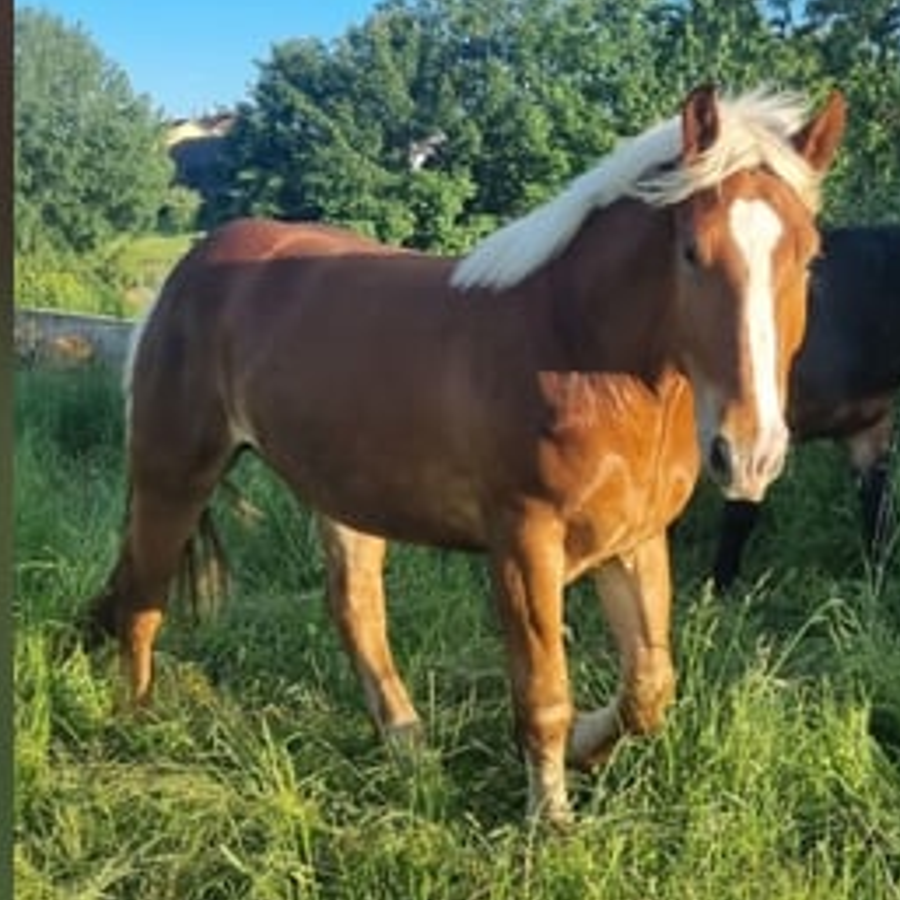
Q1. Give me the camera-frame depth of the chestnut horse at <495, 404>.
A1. 472 cm

